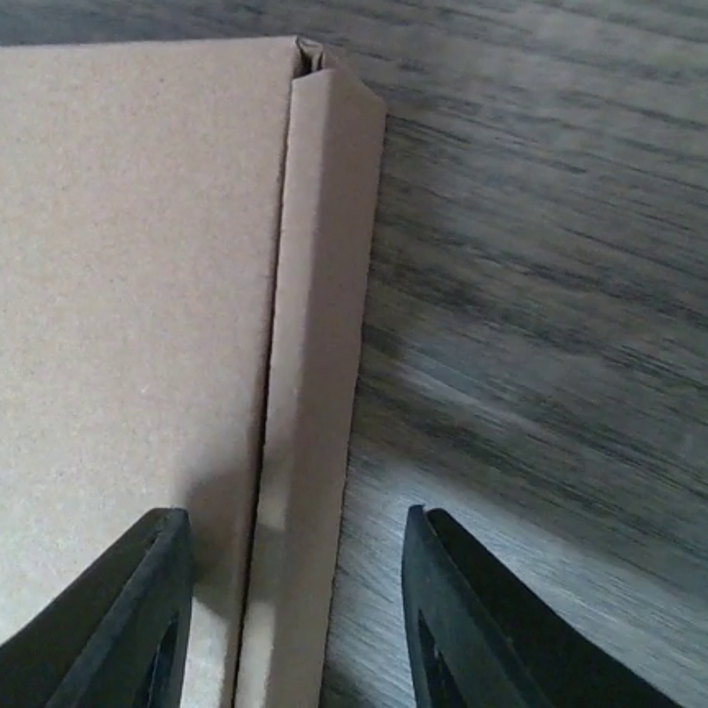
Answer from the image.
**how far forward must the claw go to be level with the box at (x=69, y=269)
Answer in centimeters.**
I'd say 2.8 cm.

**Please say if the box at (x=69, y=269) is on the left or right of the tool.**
Pretty sure it's left.

